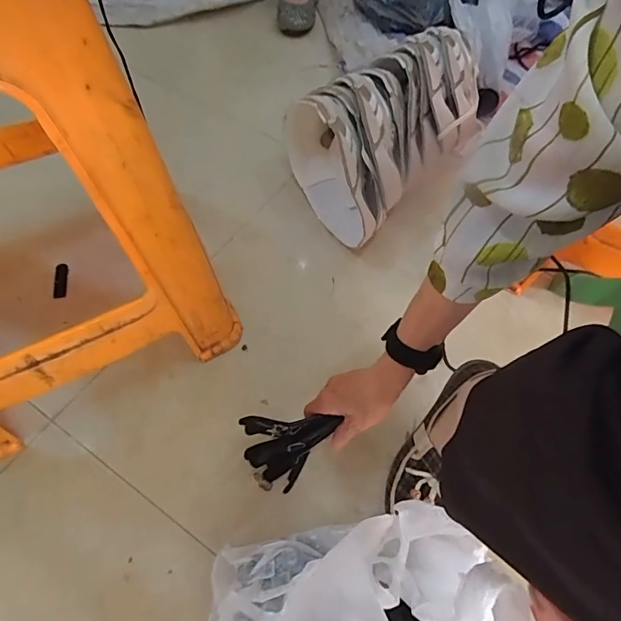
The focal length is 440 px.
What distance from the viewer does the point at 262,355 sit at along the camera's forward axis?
2.055 ft

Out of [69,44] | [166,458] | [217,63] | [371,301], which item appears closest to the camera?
[69,44]

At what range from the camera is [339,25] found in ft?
3.428

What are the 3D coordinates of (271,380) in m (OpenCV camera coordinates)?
(-0.053, 0.095, 0.606)

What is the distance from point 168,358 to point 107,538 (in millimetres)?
223

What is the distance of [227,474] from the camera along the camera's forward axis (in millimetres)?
544

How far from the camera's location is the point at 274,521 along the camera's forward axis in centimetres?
51.6

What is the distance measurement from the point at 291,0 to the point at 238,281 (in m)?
0.782

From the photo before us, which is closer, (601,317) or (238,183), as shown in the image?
(601,317)

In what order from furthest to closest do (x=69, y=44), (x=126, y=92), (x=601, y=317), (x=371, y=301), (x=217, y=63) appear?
1. (x=217, y=63)
2. (x=371, y=301)
3. (x=601, y=317)
4. (x=126, y=92)
5. (x=69, y=44)

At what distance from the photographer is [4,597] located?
47.4 cm

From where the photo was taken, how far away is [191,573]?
0.493 meters

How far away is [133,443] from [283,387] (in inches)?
7.87

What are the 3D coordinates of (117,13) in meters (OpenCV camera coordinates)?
(-0.452, -0.694, 1.037)

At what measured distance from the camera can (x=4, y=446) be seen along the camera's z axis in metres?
0.536

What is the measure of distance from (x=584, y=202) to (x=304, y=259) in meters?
0.474

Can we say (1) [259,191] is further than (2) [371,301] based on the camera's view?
Yes

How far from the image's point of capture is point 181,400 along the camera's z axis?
22.90 inches

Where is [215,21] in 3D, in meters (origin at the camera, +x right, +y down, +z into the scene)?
(-0.229, -0.700, 1.074)

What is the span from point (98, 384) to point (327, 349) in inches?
12.26

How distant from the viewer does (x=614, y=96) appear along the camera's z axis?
0.719 ft

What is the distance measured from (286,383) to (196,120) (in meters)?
0.675

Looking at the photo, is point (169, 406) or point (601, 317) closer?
point (601, 317)
